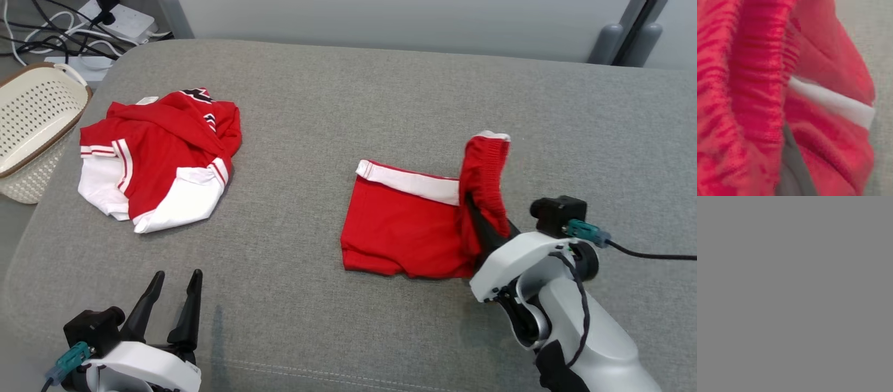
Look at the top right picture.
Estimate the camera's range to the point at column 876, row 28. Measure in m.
0.249 m.
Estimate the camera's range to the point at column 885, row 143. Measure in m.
0.176 m.
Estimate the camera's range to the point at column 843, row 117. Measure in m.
0.124 m.
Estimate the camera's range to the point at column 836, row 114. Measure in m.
0.120 m.
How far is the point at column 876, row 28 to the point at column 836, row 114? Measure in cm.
15.4 cm.
